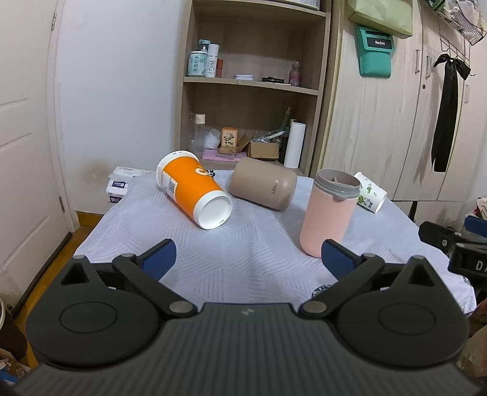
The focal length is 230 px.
Operator: How long does the beige MINISO cup at (268, 185) measure from end to end? Report lengths in mm. Format: JSON
Robot: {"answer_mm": 108}
Operator: Where along the depth axis is the beige MINISO cup at (268, 185), counting from the camera? Report lengths in mm. Format: JSON
Robot: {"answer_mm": 373}
Operator: Measure the width of the orange cup at (181, 176) from the image. Report lengths in mm. Format: JSON
Robot: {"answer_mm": 66}
Operator: Jaw opening for the beige MINISO cup at (268, 185)? Report lengths in mm. Format: JSON
Robot: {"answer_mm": 71}
